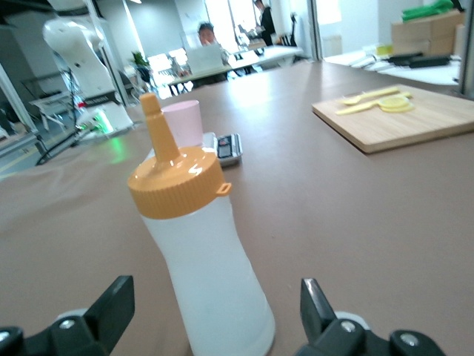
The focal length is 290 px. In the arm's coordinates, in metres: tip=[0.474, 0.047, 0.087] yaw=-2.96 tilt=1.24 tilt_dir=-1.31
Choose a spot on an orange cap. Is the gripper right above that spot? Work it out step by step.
Orange cap: at (176, 182)
Going straight down, the gripper lands at: (219, 283)
Error right in the picture ≈ -0.003 m
Error up in the picture ≈ 0.005 m
Picture right, in the arm's axes = (cos(yaw), sin(yaw)) = (cos(-2.96), sin(-2.96)) = (-0.984, -0.181)
Picture up, in the arm's axes = (-sin(yaw), cos(yaw)) = (0.181, -0.984)
Move = error right × picture right + error up × picture up = -0.003 × (-0.984, -0.181) + 0.005 × (0.181, -0.984) = (0.004, -0.004) m
New position = tip + move = (0.474, 0.047) + (0.004, -0.004) = (0.478, 0.043) m
Length of the move = √(0.004² + (-0.004)²) = 0.006 m
Lined up (within 0.02 m)? 0.006 < 0.02, so yes
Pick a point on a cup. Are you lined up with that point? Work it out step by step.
Cup: at (183, 114)
Going straight down, the gripper lands at: (219, 283)
Error right in the picture ≈ -0.087 m
Error up in the picture ≈ 0.424 m
Picture right, in the arm's axes = (cos(yaw), sin(yaw)) = (cos(-2.96), sin(-2.96)) = (-0.984, -0.181)
Picture up, in the arm's axes = (-sin(yaw), cos(yaw)) = (0.181, -0.984)
Move = error right × picture right + error up × picture up = -0.087 × (-0.984, -0.181) + 0.424 × (0.181, -0.984) = (0.162, -0.401) m
New position = tip + move = (0.474, 0.047) + (0.162, -0.401) = (0.636, -0.354) m
Length of the move = √(0.162² + (-0.401)²) = 0.432 m
Lined up (within 0.02 m)? 0.432 ≥ 0.02, so no
